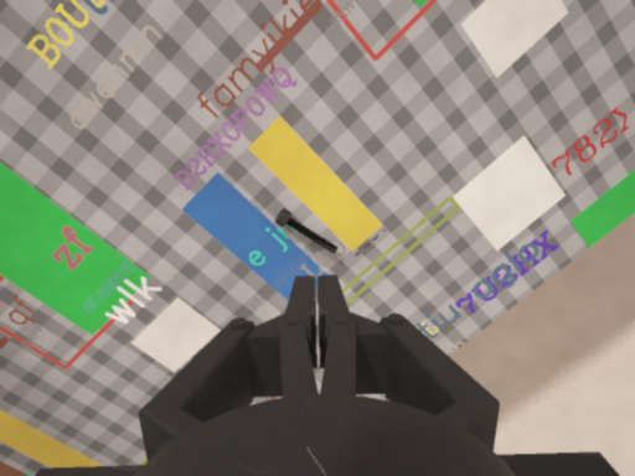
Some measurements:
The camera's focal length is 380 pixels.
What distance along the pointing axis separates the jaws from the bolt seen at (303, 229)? 10.0 centimetres
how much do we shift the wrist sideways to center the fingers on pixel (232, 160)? left 5.0 centimetres
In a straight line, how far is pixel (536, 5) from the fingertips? 21.1 centimetres
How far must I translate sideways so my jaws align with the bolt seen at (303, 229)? left 0.8 centimetres
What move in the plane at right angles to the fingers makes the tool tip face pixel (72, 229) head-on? left 15.2 centimetres and up 0.2 centimetres
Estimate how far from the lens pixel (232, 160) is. 23.4 centimetres
